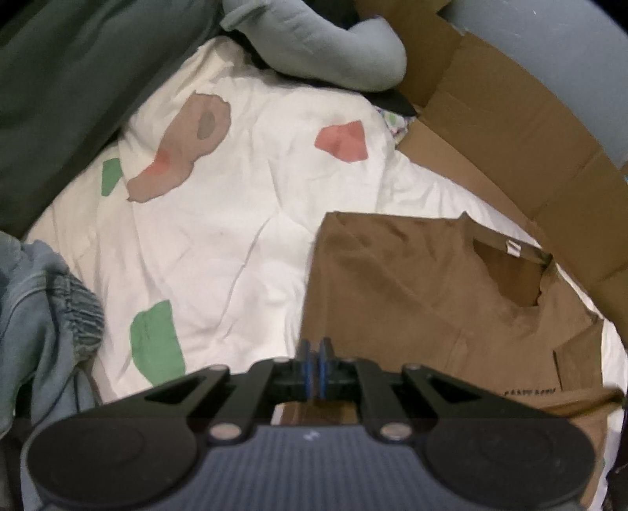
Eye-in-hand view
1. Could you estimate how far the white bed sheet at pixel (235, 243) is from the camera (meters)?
0.25 meters
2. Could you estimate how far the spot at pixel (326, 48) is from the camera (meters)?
0.23 meters
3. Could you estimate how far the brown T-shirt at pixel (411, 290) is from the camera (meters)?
0.26 meters
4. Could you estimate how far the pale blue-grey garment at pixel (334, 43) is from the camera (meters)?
0.23 meters
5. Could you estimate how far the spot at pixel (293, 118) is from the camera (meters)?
0.26 meters
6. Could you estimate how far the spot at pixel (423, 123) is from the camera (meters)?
0.40 meters
